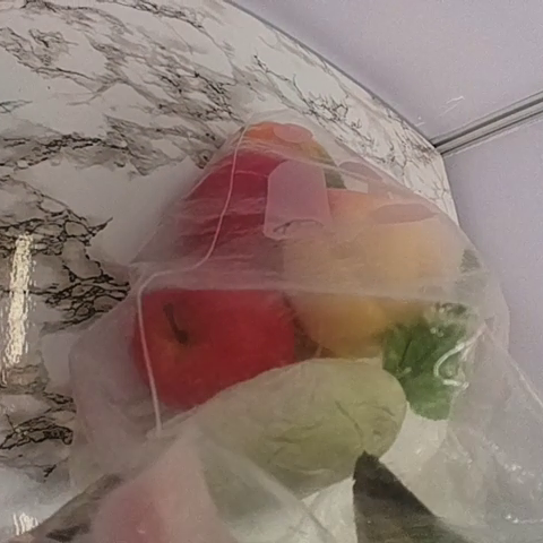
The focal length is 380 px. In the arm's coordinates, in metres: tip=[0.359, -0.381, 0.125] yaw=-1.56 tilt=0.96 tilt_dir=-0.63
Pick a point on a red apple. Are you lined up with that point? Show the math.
Red apple: pixel (210, 339)
Going straight down, the gripper lands at: (113, 438)
Offset right in the image ≈ 0.020 m
Offset up in the image ≈ 0.046 m
Image right, in the arm's axes = (cos(yaw), sin(yaw)) = (cos(-1.56), sin(-1.56)) = (0.011, -1.000)
Image up, in the arm's axes = (-sin(yaw), cos(yaw)) = (1.000, 0.011)
Move = offset right * image right + offset up * image up = 0.020 * (0.011, -1.000) + 0.046 * (1.000, 0.011) = (0.046, -0.019) m
Goal = tip + move = (0.359, -0.381) + (0.046, -0.019) = (0.405, -0.400) m
Distance to move = sqrt(0.046^2 + (-0.019)^2) = 0.050 m
Lined up (within 0.02 m)? 0.050 >= 0.02, so no
